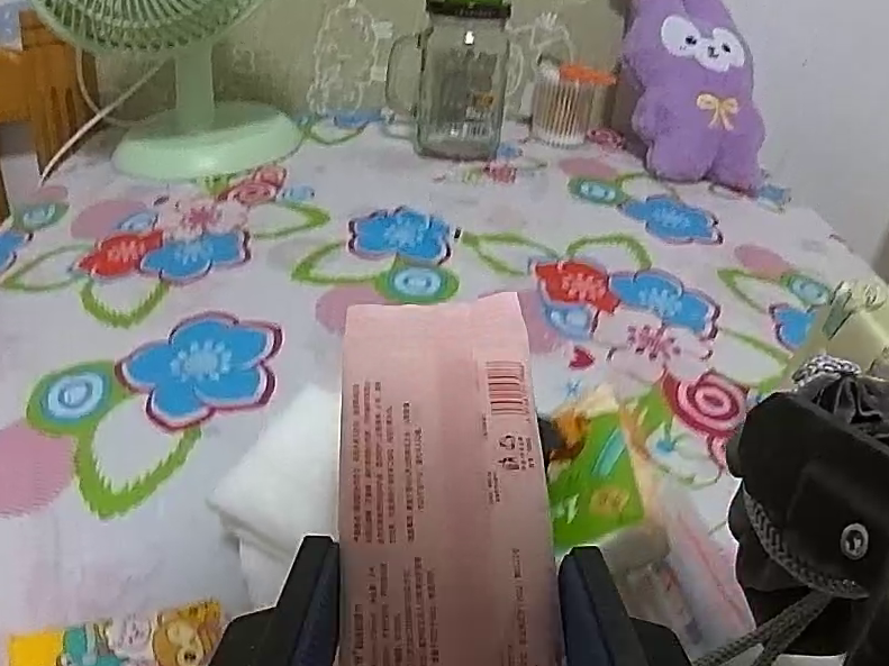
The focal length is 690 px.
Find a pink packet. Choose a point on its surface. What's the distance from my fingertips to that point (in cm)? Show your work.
Where the fingertips would meet: at (444, 561), depth ≈ 13.1 cm
Pink packet: at (453, 632), depth ≈ 11.2 cm
Ahead = object depth − fingertip depth = 11.2 − 13.1 = -1.9 cm
Right of the fingertips ≈ 0.2 cm
Down from the fingertips ≈ 0.8 cm
Distance = √(ahead² + right² + down²) = √((-1.9)² + 0.2² + 0.8²) = 2.1 cm
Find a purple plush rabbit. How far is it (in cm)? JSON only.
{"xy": [685, 54], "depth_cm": 57.1}
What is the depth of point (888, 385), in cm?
11.1
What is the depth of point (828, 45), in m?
0.656
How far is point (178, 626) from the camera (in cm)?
19.4
